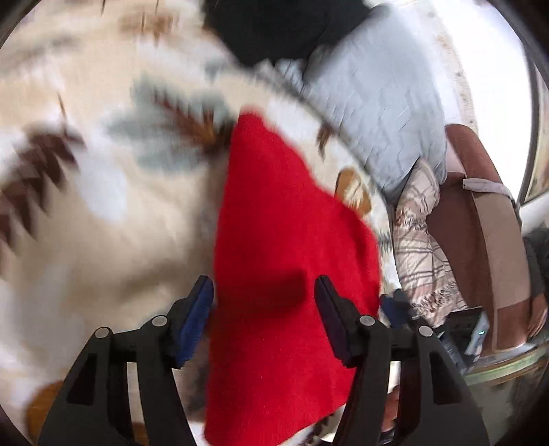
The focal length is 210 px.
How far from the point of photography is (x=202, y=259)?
154 mm

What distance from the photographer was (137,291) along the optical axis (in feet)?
0.372

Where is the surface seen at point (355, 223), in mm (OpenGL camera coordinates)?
(104, 1, -224)

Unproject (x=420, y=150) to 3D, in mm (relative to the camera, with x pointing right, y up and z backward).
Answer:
(470, 222, -475)

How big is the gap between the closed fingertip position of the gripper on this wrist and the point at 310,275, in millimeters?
33

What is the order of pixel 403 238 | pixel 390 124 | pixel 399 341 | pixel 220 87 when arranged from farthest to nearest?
pixel 403 238
pixel 390 124
pixel 220 87
pixel 399 341

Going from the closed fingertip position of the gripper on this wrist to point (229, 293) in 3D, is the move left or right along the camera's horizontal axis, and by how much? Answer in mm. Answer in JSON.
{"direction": "left", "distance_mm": 22}

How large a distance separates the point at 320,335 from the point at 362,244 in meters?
0.126

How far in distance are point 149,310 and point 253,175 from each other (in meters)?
0.126

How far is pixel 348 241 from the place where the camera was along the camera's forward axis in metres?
0.208

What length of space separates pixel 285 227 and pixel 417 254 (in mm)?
525

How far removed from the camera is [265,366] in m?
0.101

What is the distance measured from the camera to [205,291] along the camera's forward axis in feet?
0.335

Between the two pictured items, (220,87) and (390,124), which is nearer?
(220,87)

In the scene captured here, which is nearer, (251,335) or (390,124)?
(251,335)

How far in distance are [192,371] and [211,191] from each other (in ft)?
0.481

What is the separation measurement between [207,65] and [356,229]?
0.932 ft

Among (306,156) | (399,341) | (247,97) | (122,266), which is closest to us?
(399,341)

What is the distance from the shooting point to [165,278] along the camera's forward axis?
0.129m

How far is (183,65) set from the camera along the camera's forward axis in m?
0.189

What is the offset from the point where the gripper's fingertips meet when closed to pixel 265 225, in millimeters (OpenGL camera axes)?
(1, 33, -15)

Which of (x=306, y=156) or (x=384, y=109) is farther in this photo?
(x=384, y=109)

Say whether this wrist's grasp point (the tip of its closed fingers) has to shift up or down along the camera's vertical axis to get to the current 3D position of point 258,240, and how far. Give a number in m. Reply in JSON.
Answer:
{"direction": "up", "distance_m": 0.024}

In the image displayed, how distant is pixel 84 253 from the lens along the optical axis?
0.094 m

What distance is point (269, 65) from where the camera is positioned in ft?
1.094

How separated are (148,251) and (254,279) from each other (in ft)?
0.241

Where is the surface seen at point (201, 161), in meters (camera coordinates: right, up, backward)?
(-0.056, 0.056, -0.177)
